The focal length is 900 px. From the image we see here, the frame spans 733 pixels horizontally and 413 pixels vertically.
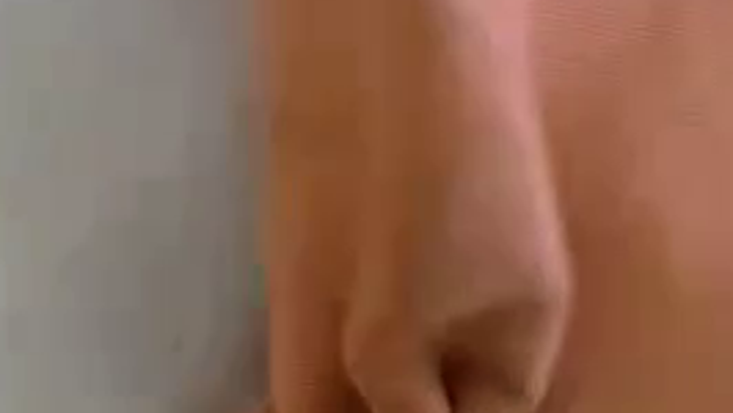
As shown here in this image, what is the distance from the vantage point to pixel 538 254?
0.350 ft

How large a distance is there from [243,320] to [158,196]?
0.02 meters

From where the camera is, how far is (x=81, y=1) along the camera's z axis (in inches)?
4.27

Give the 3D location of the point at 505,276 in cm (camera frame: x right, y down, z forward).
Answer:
(1.6, 0.8, 10.6)

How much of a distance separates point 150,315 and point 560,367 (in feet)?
0.18

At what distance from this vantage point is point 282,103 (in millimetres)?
112

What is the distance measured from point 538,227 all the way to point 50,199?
59 millimetres

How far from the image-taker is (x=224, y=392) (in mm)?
121

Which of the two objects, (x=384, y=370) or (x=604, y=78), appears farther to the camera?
(x=604, y=78)

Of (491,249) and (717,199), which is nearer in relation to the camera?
(491,249)

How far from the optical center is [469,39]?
10.9 cm

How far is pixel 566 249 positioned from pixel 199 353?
5.0cm

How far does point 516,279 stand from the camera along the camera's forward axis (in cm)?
10.6

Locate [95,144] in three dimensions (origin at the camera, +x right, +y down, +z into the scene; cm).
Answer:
(-3.3, -0.7, 11.0)

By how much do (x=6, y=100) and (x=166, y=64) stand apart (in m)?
0.02

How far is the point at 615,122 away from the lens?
125 mm

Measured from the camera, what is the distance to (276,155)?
0.368 ft

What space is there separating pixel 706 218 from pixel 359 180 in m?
0.05

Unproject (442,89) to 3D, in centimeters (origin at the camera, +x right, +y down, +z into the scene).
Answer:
(0.9, -1.3, 10.7)

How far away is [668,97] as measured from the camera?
0.13 meters
